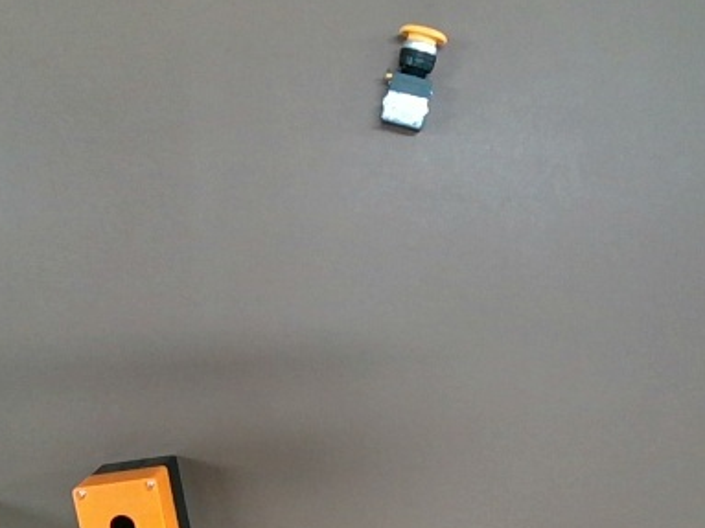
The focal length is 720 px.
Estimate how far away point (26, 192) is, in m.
0.615
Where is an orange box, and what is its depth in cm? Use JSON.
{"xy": [129, 505], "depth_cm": 58.7}
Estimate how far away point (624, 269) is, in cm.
61.0
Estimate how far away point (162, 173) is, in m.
0.609
